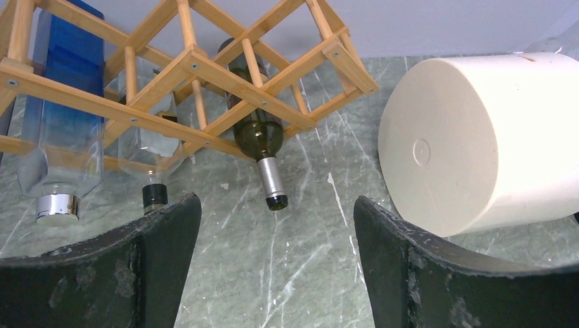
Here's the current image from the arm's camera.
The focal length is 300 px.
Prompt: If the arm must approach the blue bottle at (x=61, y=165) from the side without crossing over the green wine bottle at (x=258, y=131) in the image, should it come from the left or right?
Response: left

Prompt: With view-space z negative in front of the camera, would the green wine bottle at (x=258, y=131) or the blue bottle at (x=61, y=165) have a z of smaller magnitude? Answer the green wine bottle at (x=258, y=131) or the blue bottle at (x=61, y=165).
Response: the blue bottle

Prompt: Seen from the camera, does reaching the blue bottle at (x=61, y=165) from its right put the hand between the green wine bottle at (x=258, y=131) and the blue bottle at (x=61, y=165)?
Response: yes

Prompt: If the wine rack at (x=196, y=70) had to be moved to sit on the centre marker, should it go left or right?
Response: right

